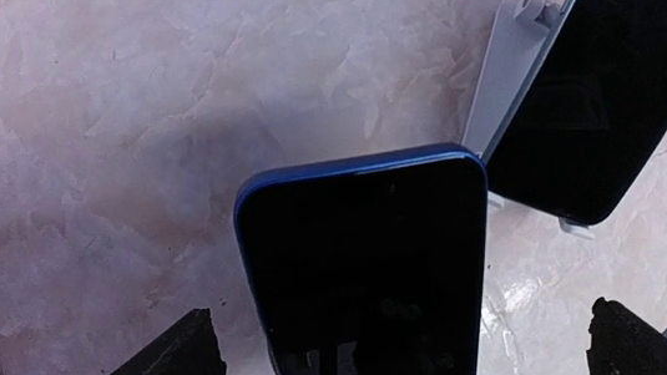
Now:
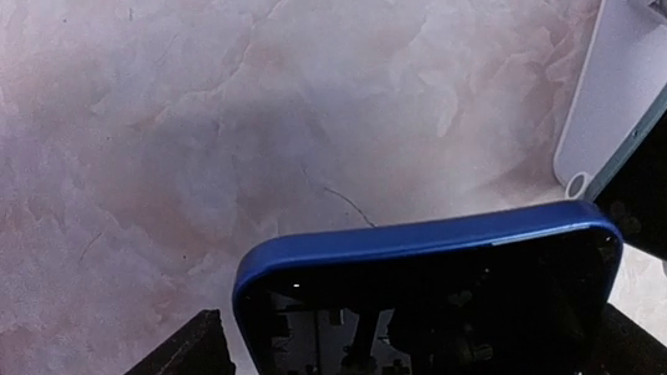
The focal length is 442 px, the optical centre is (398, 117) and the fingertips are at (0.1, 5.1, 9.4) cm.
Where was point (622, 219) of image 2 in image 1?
[512, 182]
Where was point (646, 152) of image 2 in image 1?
[520, 125]
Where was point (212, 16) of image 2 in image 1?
[181, 54]
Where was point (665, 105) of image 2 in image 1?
[527, 88]
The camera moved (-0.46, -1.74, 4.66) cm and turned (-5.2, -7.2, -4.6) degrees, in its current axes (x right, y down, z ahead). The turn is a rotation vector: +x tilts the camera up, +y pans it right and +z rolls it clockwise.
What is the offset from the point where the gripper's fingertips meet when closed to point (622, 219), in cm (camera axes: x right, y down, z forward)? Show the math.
In image 1: (512, 182)
Lens distortion: too large to triangulate
Depth ≈ 12.7 cm
Right of the camera ≈ 7.2 cm
Down from the camera ≈ 3.3 cm
Offset = (right, down, depth) - fingertips = (7.2, 3.3, 12.7) - (0.1, 5.1, 9.4) = (7.1, -1.8, 3.3) cm
Between the fingers? no
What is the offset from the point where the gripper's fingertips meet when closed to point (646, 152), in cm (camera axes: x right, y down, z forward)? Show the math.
In image 1: (520, 125)
Lens distortion: too large to triangulate
Depth ≈ 11.5 cm
Right of the camera ≈ 7.2 cm
Down from the camera ≈ 1.0 cm
Offset = (right, down, depth) - fingertips = (7.2, 1.0, 11.5) - (0.1, 5.1, 9.4) = (7.1, -4.1, 2.1) cm
Between the fingers? no
